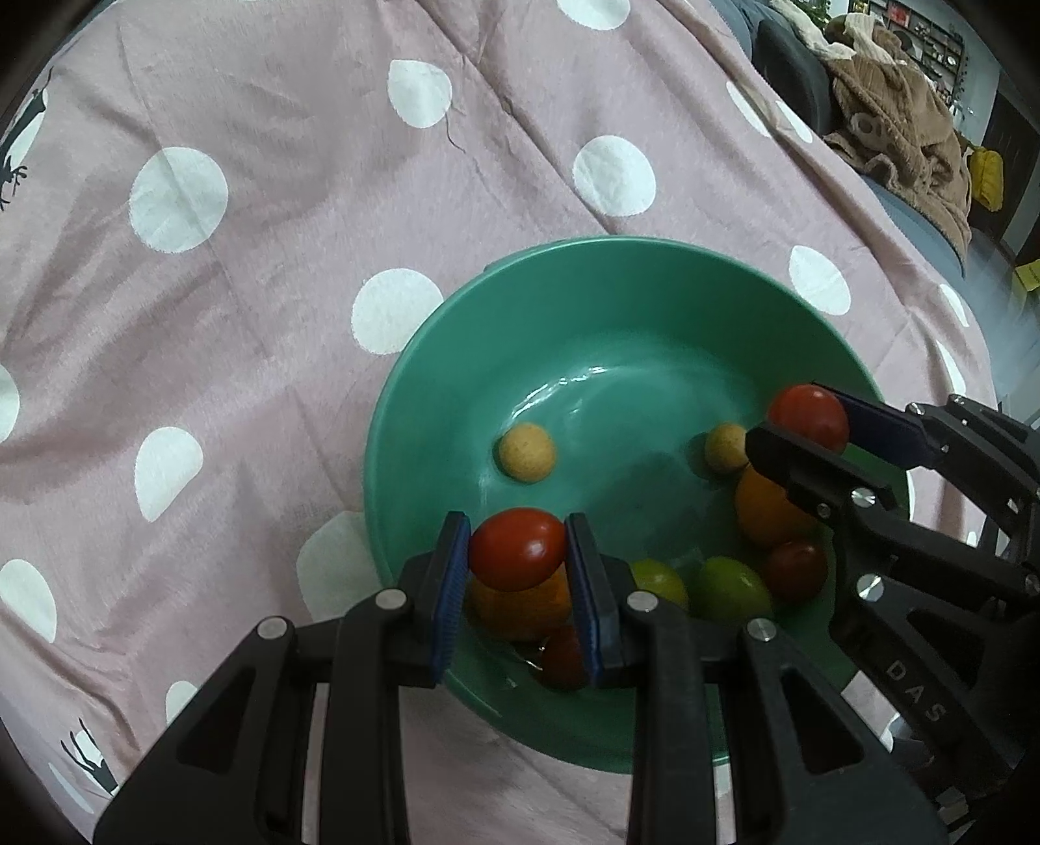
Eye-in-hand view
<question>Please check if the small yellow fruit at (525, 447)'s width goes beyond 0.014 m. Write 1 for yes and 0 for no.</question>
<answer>1</answer>
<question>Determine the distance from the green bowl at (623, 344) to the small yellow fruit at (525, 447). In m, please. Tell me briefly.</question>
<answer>They're about 0.08 m apart.</answer>
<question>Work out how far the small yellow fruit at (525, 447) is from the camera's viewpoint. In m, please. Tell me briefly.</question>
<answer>Looks like 0.18 m.</answer>
